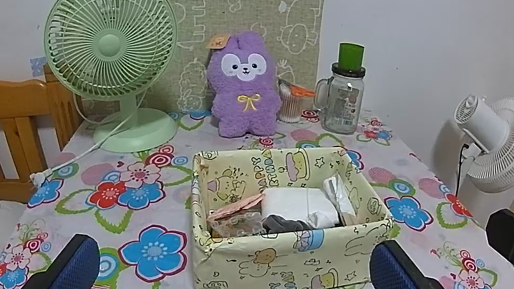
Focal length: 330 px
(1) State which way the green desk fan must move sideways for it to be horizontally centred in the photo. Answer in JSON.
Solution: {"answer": "right"}
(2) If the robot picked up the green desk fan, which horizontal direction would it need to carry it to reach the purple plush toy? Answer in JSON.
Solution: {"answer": "right"}
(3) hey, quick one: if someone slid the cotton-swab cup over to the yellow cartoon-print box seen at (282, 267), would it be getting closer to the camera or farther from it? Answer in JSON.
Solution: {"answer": "closer"}
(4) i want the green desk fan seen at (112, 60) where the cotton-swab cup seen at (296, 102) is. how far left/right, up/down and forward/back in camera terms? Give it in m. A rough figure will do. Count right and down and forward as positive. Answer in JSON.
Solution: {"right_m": 0.32, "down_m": 0.04, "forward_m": 0.23}
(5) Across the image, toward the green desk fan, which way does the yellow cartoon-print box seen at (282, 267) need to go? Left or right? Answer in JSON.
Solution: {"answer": "left"}
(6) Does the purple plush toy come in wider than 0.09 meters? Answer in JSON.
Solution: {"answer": true}
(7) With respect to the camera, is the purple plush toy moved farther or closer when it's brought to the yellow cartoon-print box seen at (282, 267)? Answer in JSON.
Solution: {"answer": "closer"}
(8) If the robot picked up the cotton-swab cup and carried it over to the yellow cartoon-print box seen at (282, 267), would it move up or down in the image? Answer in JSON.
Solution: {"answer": "down"}
